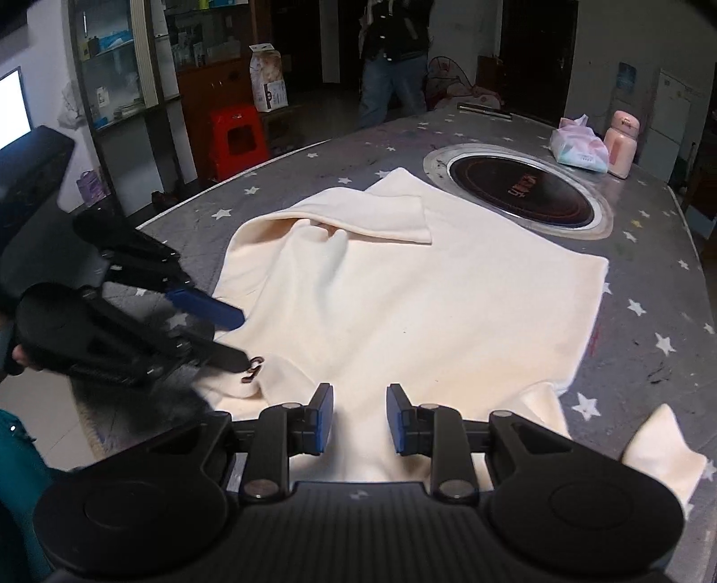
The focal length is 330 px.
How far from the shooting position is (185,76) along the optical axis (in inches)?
56.94

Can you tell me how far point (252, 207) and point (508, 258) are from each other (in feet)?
0.97

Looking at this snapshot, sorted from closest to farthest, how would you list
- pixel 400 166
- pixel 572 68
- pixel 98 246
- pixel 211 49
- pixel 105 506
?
pixel 105 506
pixel 98 246
pixel 400 166
pixel 211 49
pixel 572 68

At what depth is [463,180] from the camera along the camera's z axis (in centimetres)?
44.3

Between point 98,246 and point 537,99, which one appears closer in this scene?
point 98,246

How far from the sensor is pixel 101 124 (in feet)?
3.50

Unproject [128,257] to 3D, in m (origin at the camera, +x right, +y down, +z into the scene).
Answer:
(-0.149, -0.034, 0.177)

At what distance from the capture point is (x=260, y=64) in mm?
1633

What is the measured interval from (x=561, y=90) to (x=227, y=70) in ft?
13.28

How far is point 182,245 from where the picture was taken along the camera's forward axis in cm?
32.9

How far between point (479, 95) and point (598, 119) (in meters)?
1.91

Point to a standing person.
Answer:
(395, 58)

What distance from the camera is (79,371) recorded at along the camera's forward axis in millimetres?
115

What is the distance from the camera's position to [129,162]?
139.9cm

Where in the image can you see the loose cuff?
(663, 453)

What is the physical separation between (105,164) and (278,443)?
178.3 centimetres

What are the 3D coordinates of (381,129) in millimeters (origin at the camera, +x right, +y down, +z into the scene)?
(47, -369, 608)

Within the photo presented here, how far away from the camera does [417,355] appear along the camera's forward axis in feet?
0.73

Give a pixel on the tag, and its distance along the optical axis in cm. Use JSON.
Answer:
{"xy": [253, 368], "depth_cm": 20.3}

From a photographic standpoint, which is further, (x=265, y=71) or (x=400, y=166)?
(x=265, y=71)
